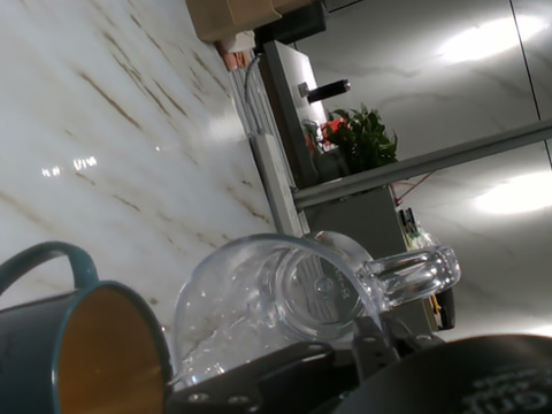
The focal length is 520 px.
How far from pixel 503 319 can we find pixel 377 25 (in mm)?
2111

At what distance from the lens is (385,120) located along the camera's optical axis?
355.1cm

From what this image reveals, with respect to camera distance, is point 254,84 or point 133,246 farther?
point 254,84

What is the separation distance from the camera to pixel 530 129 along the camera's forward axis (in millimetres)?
877

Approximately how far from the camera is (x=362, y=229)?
6.780 feet

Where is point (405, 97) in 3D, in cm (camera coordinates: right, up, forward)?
(87.7, 74.4, 350.8)

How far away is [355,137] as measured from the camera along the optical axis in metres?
2.29

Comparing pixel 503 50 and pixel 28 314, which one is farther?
pixel 503 50

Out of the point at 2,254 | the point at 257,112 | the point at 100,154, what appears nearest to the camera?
the point at 2,254

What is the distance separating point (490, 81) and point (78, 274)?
357.2 cm

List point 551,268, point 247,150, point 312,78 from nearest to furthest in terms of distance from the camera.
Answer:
1. point 247,150
2. point 312,78
3. point 551,268

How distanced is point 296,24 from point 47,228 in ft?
8.91

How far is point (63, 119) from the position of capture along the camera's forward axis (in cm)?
40.7

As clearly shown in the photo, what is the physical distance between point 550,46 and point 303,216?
9.662ft

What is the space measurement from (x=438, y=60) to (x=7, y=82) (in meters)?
3.45

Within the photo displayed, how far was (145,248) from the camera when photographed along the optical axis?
466 millimetres

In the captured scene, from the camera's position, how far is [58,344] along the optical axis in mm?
189

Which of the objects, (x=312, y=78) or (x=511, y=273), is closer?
(x=312, y=78)

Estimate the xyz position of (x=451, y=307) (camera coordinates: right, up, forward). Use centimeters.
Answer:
(90.6, -52.0, 266.7)

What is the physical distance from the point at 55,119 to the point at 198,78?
34.4 centimetres

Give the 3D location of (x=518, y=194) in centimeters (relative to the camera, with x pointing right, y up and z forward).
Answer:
(153.0, 7.6, 325.8)

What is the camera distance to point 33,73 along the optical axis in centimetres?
38.9

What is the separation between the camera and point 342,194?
0.95 meters
